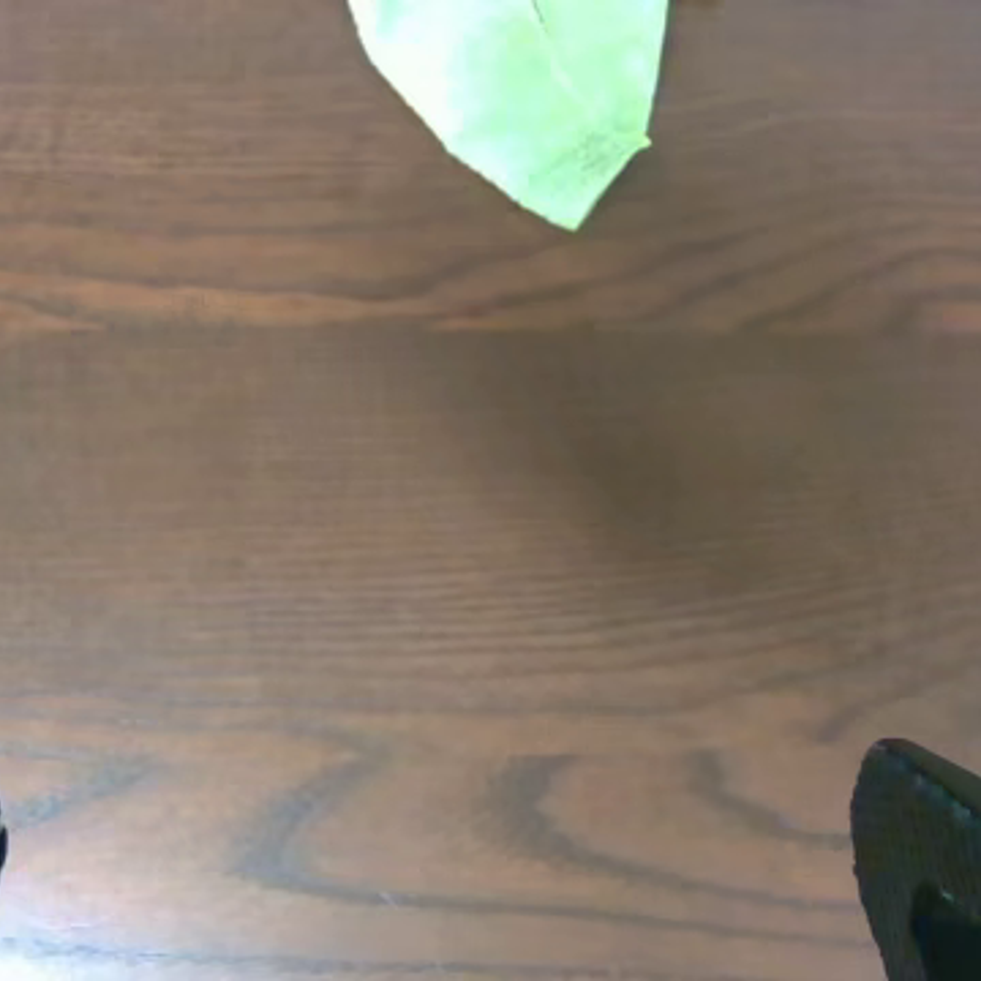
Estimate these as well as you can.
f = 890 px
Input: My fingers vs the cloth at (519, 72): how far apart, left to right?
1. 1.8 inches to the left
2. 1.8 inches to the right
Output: 2.
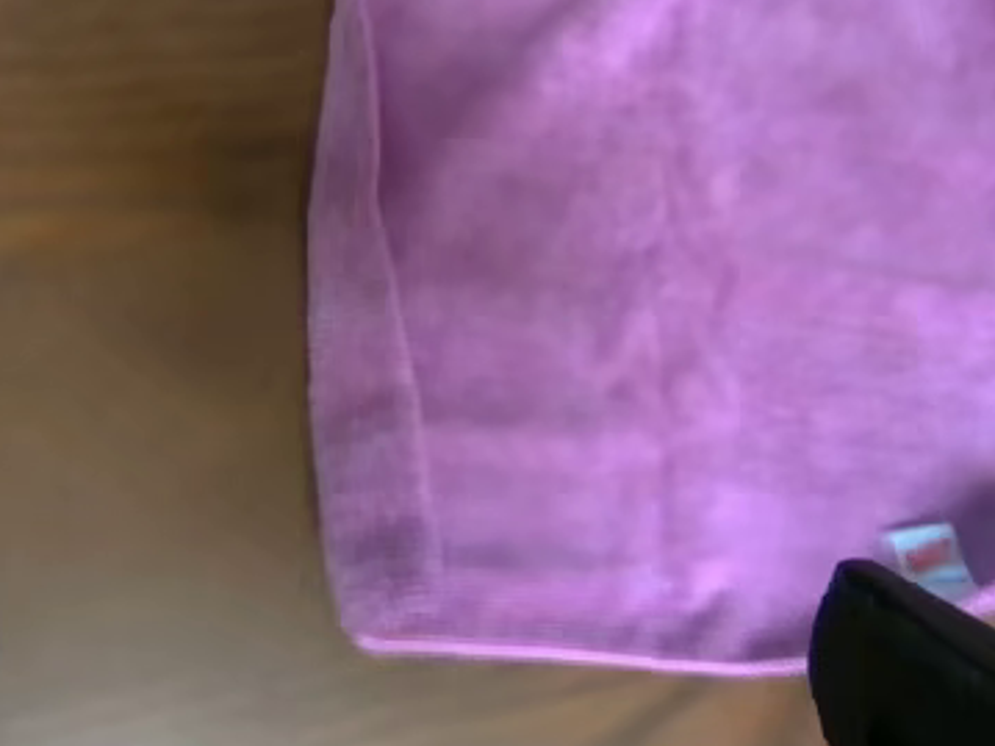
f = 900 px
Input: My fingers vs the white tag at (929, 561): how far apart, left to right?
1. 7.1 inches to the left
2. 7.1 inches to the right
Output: 2.
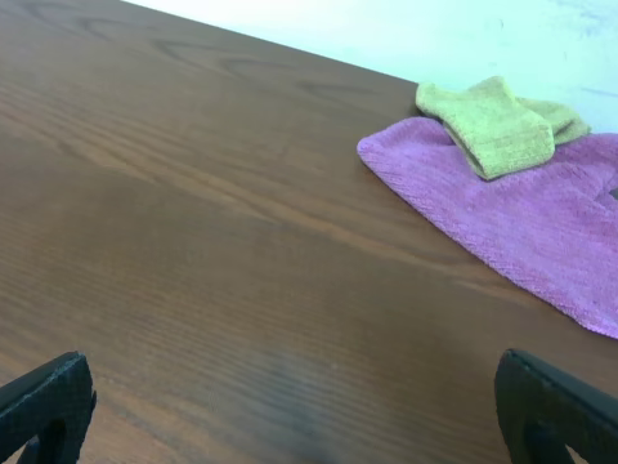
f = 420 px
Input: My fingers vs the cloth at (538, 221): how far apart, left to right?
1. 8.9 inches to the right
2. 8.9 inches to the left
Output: 1.
